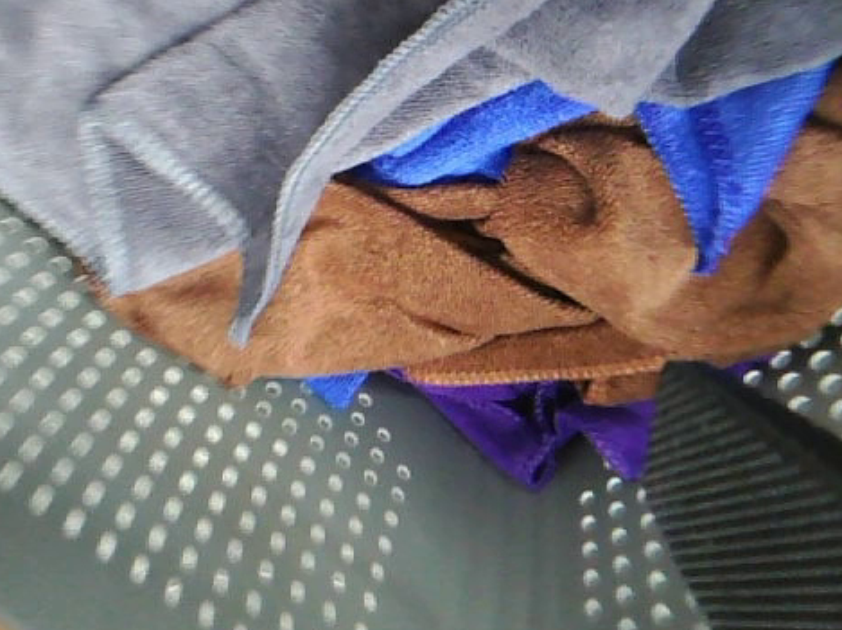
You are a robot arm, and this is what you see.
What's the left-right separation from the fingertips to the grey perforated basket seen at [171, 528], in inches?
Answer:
I'd say 1.3 inches to the left.
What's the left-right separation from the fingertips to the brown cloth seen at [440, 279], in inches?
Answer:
I'd say 1.9 inches to the right.
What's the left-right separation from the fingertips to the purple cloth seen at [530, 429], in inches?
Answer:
I'd say 3.3 inches to the right.
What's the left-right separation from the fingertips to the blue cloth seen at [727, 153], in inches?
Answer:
I'd say 4.1 inches to the right.
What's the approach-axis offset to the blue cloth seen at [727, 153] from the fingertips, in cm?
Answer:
9.9 centimeters from the fingertips.
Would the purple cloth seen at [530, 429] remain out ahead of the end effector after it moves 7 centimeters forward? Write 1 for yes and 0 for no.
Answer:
1
